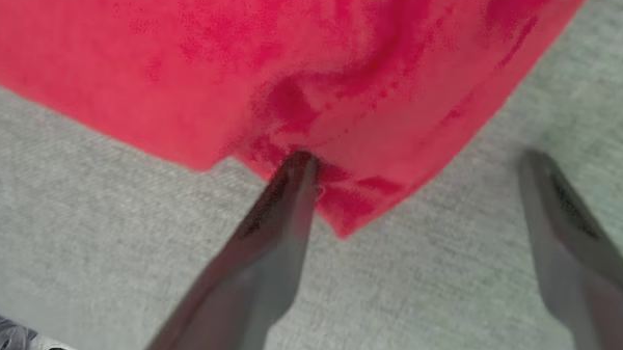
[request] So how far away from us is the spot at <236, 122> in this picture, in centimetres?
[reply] It's 10.1 centimetres away.
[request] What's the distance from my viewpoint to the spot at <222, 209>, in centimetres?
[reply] 12.1 centimetres from the camera.
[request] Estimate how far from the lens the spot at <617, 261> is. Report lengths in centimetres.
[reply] Its depth is about 7.1 centimetres.
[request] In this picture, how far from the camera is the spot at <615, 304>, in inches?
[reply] Maybe 2.6 inches.
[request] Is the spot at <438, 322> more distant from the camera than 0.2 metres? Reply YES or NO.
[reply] NO.
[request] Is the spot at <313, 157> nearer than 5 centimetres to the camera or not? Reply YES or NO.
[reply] NO.
